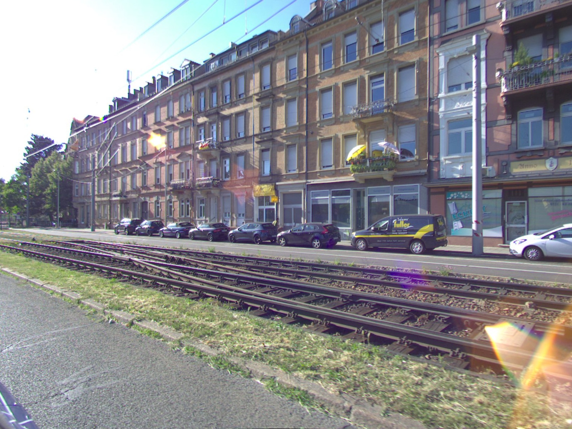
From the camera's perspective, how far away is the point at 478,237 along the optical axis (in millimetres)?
19464

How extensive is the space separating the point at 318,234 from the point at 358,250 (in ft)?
8.09

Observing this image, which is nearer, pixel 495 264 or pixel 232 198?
pixel 495 264

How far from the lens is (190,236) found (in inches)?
1154

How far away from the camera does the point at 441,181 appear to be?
19883 mm

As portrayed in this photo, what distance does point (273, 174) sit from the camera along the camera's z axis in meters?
29.4

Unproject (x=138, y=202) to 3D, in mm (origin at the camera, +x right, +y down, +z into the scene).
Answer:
(-18758, -1475, 44921)

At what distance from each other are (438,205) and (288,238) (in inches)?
352

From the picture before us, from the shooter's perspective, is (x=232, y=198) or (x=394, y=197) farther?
(x=232, y=198)

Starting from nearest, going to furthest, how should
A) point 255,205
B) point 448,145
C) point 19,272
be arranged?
point 19,272 < point 448,145 < point 255,205

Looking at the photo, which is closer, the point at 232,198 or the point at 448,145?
the point at 448,145

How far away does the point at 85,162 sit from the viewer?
186 ft

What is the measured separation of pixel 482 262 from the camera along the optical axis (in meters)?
13.4

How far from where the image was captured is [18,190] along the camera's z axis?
6598 centimetres

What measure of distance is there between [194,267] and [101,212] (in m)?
47.5

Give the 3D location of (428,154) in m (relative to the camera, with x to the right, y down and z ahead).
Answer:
(8.41, -3.46, 21.28)

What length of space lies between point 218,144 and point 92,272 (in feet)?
83.8

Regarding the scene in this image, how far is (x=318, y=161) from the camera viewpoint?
26.5 metres

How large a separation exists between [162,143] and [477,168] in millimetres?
26922

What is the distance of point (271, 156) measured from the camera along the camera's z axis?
1165 inches

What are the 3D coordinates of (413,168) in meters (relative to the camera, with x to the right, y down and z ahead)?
(7.77, -2.74, 21.93)

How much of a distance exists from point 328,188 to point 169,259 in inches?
613

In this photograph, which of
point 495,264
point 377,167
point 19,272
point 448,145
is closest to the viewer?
point 19,272
